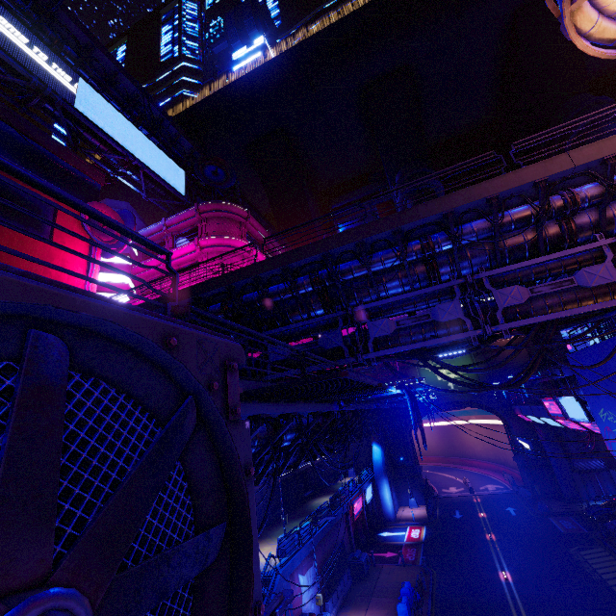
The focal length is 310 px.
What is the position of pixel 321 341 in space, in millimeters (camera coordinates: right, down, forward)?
(641, 1525, 14148)

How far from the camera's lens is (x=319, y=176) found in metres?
75.6

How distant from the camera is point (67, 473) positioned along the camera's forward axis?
7.17 ft

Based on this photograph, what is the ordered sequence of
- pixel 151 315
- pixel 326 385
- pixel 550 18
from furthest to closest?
1. pixel 550 18
2. pixel 326 385
3. pixel 151 315

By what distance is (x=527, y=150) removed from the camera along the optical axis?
187 feet

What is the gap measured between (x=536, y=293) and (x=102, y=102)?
126 ft

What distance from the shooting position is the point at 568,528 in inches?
1090

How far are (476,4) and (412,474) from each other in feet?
233

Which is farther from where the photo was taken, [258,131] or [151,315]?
[258,131]

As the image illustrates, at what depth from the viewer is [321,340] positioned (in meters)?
14.2

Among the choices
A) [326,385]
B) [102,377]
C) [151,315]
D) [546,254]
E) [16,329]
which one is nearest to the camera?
[16,329]

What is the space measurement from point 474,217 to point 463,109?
2703 inches

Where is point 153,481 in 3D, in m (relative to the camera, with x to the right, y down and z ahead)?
(-1.23, 1.38, 2.45)

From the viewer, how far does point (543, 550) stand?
24703mm

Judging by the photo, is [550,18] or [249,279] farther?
[550,18]

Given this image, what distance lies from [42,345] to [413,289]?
13.3 m

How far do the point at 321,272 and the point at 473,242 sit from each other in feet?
20.7

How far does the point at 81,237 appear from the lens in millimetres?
3500

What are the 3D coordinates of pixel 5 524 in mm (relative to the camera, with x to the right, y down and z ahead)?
(-1698, 1212, 1728)

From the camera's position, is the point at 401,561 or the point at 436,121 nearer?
the point at 401,561

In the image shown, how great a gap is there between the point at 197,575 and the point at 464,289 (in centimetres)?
1277

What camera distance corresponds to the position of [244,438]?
344 cm

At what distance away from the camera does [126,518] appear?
2182 mm
